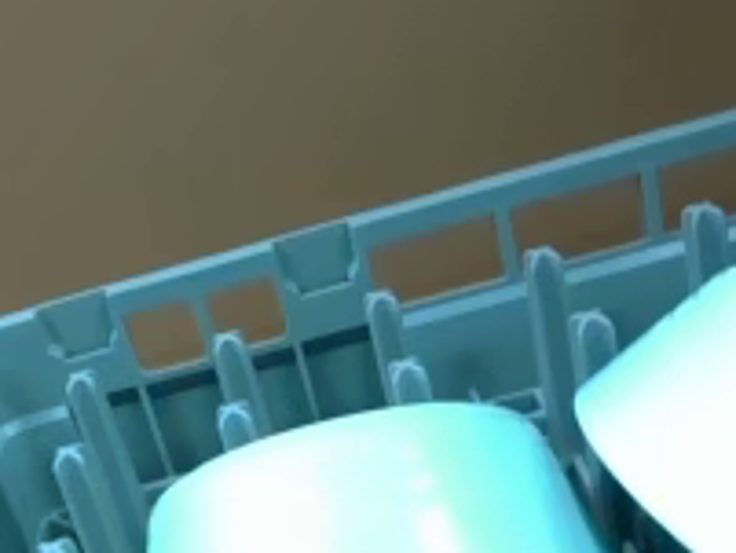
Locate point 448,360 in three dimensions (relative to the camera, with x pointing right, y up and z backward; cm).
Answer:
(2.8, -3.2, -45.8)

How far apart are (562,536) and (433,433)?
0.035 meters

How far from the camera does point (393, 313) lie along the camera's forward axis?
1.455 ft

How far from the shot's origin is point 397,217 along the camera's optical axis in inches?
17.68

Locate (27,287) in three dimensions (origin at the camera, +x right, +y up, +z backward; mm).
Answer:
(-178, -5, -605)

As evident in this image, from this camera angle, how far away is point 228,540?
264mm

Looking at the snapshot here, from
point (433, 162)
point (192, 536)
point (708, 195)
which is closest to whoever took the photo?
point (192, 536)

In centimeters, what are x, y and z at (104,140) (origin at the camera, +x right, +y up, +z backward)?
(-13.2, 6.7, -58.6)

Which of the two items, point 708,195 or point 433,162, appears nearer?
point 708,195

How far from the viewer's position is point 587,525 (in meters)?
0.280

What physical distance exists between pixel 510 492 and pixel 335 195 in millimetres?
359

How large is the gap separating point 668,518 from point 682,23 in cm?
40.4

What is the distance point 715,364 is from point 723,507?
3.4 cm

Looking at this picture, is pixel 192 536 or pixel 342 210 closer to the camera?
pixel 192 536

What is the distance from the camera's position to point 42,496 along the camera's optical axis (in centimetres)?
44.9

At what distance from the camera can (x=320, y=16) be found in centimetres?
58.3

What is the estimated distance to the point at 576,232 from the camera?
1.560 feet

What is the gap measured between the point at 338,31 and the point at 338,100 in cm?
3.3

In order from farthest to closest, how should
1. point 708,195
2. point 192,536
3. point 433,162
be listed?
point 433,162 → point 708,195 → point 192,536

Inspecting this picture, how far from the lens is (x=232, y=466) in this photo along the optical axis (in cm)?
27.9

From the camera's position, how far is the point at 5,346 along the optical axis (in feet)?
1.441

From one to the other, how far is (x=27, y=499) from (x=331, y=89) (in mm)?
259
